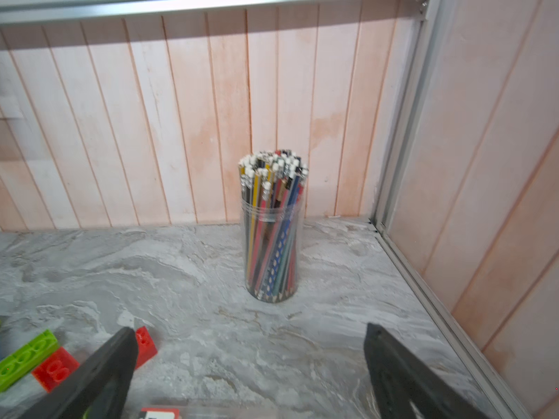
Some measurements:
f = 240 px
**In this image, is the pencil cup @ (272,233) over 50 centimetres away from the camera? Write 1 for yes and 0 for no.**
0

